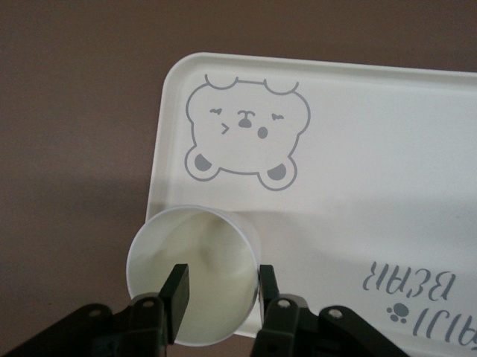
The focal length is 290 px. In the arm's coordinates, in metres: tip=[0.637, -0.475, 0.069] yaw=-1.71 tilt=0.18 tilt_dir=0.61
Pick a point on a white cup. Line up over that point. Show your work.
White cup: pixel (214, 241)
Where the gripper would land: (238, 263)
Error right in the image: about -0.020 m
Error up in the image: about 0.017 m
Image right, in the arm's axes = (cos(yaw), sin(yaw)) = (cos(-1.71), sin(-1.71)) = (-0.139, -0.990)
Image up, in the arm's axes = (-sin(yaw), cos(yaw)) = (0.990, -0.139)
Move = error right * image right + error up * image up = -0.020 * (-0.139, -0.990) + 0.017 * (0.990, -0.139) = (0.020, 0.017) m
Target = tip + move = (0.637, -0.475) + (0.020, 0.017) = (0.657, -0.458) m
Distance to move = sqrt(0.020^2 + 0.017^2) = 0.026 m
Lined up already (within 0.02 m)? 0.026 >= 0.02, so no
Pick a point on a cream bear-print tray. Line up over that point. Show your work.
Cream bear-print tray: pixel (346, 160)
Where the gripper would land: (238, 263)
Error right in the image: about 0.088 m
Error up in the image: about 0.081 m
Image right, in the arm's axes = (cos(yaw), sin(yaw)) = (cos(-1.71), sin(-1.71)) = (-0.139, -0.990)
Image up, in the arm's axes = (-sin(yaw), cos(yaw)) = (0.990, -0.139)
Move = error right * image right + error up * image up = 0.088 * (-0.139, -0.990) + 0.081 * (0.990, -0.139) = (0.068, -0.098) m
Target = tip + move = (0.637, -0.475) + (0.068, -0.098) = (0.705, -0.573) m
Distance to move = sqrt(0.068^2 + (-0.098)^2) = 0.119 m
Lined up already (within 0.02 m)? 0.119 >= 0.02, so no
